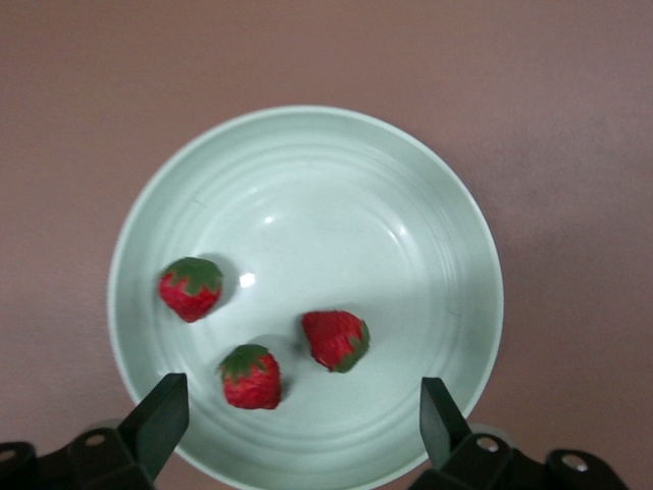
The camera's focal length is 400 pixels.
how much do we translate the arm in the plane perpendicular to the gripper's axis to target the red strawberry at (337, 334)
Answer: 0.014 m right, 0.017 m up
Identify whether the end effector should move up or down in the wrist image to point at the plate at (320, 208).
Answer: up
Which way, and how far, should the hand shift sideways to be centered on the plate?
Answer: 0.005 m right
How far forward along the gripper's pointing direction does the plate sit relative to the gripper's fingertips?
Answer: 0.064 m
